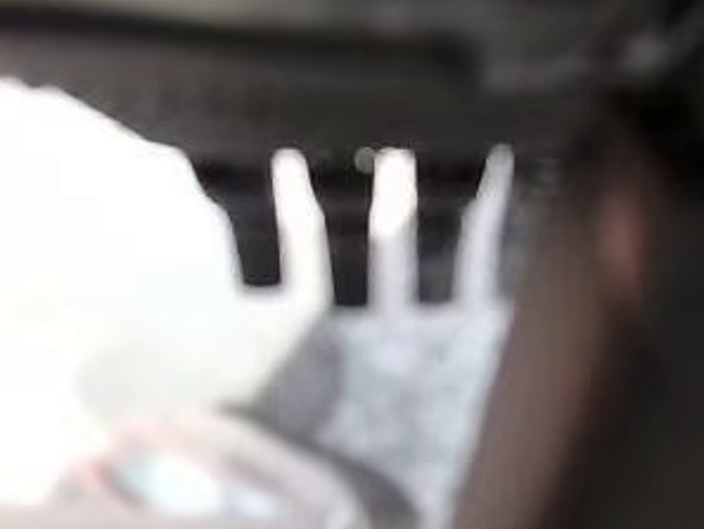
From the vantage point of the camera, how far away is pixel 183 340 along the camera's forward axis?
55.3 centimetres

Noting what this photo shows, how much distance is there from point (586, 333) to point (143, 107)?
1.69 inches

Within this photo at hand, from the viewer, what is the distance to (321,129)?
0.07m

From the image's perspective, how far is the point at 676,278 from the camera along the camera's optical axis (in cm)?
4.6

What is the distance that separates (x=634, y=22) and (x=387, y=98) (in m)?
0.02

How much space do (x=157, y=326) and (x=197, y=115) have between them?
511 mm

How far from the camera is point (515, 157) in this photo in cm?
7.1

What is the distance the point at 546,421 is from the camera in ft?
0.20

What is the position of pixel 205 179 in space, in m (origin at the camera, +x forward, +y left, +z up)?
(0.137, 0.027, 0.015)

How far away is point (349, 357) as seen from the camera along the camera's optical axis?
53.2 cm

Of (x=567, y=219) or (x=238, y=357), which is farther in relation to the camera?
(x=238, y=357)

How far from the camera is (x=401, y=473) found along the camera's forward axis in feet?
1.68

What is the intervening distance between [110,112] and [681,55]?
0.05 metres

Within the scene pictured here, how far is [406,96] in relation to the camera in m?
0.06

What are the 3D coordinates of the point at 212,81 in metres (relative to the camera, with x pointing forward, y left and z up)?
(0.061, 0.011, 0.014)

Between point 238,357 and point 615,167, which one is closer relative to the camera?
point 615,167

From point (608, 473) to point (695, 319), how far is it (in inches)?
0.61

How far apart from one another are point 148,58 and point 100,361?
0.53 m

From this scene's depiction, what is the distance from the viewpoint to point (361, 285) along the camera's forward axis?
0.19 metres

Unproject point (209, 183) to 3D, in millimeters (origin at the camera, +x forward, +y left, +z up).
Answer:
(139, 26, 14)
